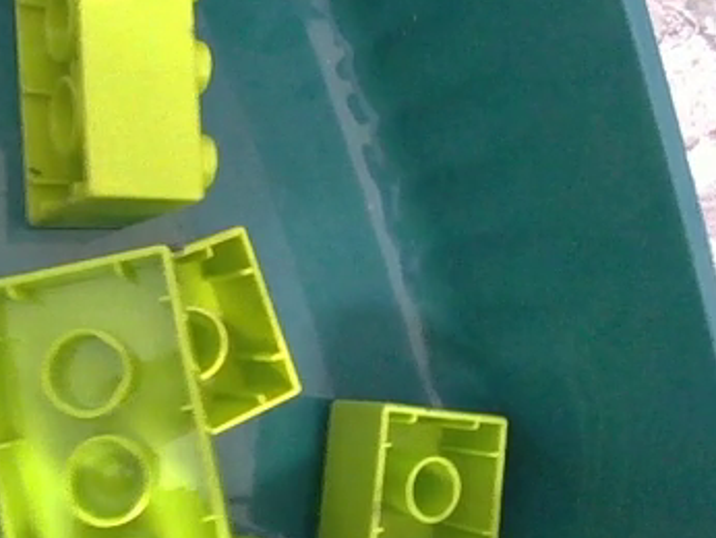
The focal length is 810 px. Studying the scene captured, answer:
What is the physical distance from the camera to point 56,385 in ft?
0.398

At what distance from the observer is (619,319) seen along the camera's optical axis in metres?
0.154

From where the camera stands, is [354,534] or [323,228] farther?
[323,228]

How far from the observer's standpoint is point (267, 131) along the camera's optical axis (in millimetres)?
172

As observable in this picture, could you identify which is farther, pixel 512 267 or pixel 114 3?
pixel 512 267

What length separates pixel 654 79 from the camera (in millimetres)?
142

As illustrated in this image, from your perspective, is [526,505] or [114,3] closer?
[114,3]

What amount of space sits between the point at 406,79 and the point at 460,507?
0.293ft

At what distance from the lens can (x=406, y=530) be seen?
163mm

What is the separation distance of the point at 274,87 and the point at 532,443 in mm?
92

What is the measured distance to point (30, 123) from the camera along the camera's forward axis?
0.452 feet

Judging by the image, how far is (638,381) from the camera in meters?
0.153

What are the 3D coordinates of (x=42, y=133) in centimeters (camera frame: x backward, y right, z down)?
(-13.7, -5.4, -2.3)

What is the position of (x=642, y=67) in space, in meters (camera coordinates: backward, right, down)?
(-0.141, 0.046, -0.033)

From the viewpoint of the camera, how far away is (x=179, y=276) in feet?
0.453

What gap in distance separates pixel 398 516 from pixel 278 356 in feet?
0.155

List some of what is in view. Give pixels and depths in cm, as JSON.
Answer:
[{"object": "dark teal tray", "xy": [493, 139], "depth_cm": 16.3}]
